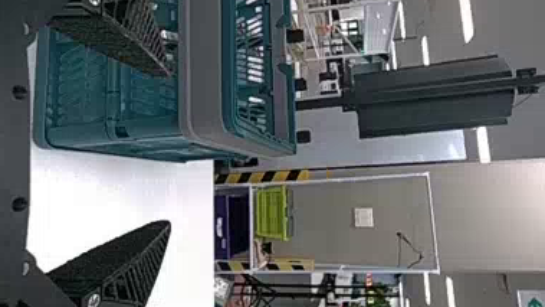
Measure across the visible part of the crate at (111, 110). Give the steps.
True size: about 39.4 cm
Opposite edges: (38, 68), (289, 68)
Size in pixels = 289 - 38 = 251 px
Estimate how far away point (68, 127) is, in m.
0.329
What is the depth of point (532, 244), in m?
1.926
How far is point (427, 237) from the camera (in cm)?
207.9
